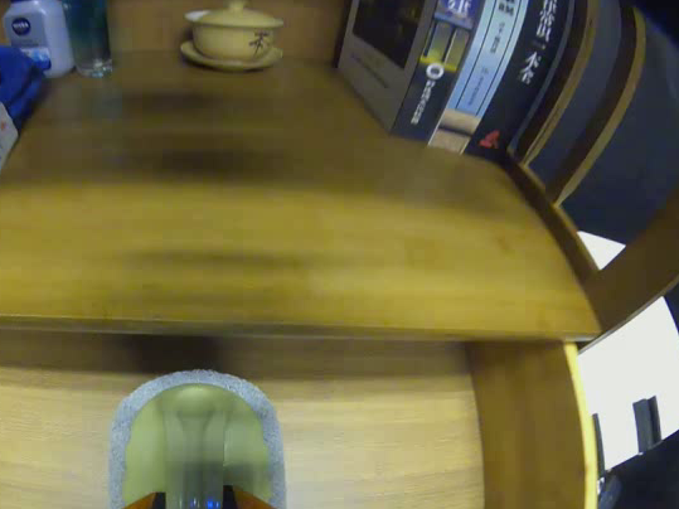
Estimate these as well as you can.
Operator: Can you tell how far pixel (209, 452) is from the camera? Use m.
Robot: 0.126
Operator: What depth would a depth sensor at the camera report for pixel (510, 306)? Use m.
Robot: 0.221
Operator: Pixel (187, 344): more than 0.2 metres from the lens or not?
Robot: Yep
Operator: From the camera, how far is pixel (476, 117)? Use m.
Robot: 0.301
